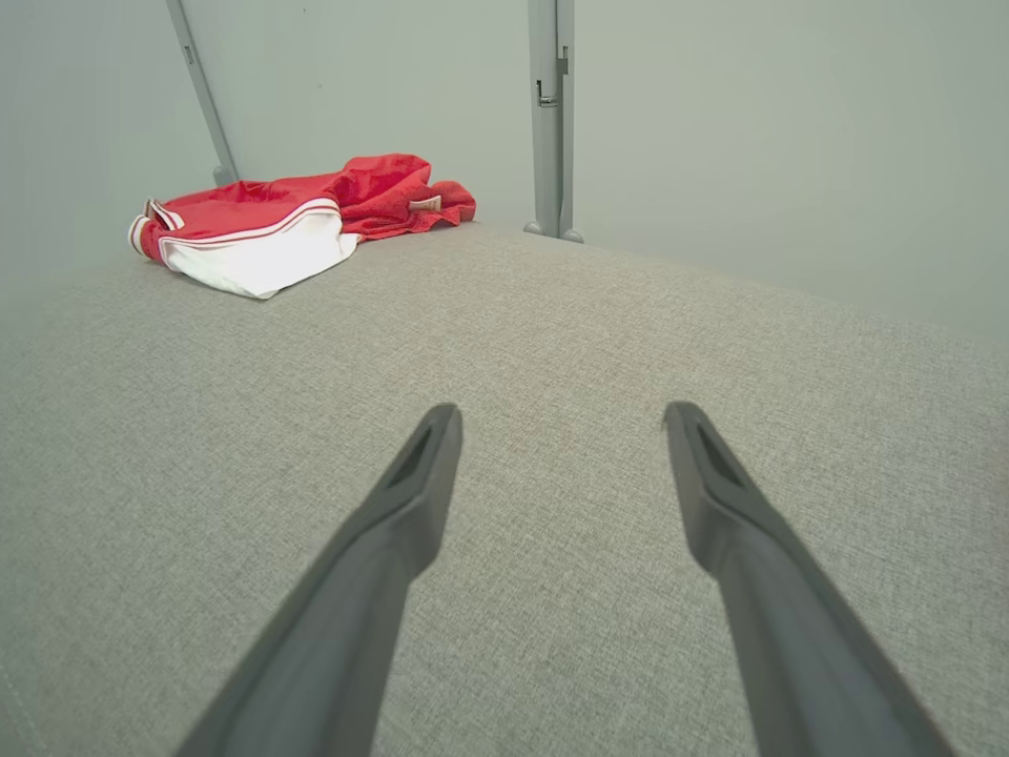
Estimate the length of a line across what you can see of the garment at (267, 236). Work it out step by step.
Real size ≈ 29.0 cm
Edges: (154, 259), (471, 196)
Size in pixels = sqrt((471 - 154)^2 + (259 - 196)^2) = 323 px
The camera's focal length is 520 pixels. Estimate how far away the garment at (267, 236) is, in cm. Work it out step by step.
Distance from the camera = focal length * real size / size in pixels = 520 * 29.0 / 323 = 46.7 cm
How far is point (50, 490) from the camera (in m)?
0.260
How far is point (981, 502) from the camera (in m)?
0.214
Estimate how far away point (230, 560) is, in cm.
21.5
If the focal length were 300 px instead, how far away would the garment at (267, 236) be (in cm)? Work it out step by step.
Distance from the camera = focal length * real size / size in pixels = 300 * 29.0 / 323 = 26.9 cm
